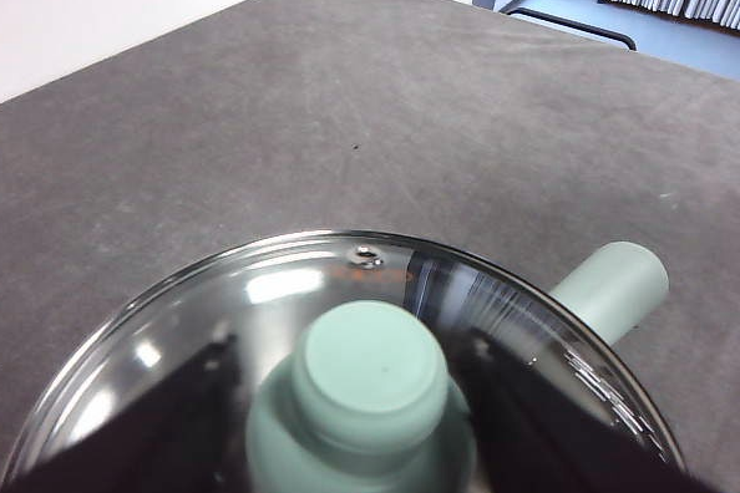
Q: To bring the pot handle toward the lid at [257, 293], should the gripper drag it leftward in the image?
A) no
B) yes
A: B
Q: Suppose the picture is shown in a mirror. Does the lid then appear on the right?
A) yes
B) no
A: A
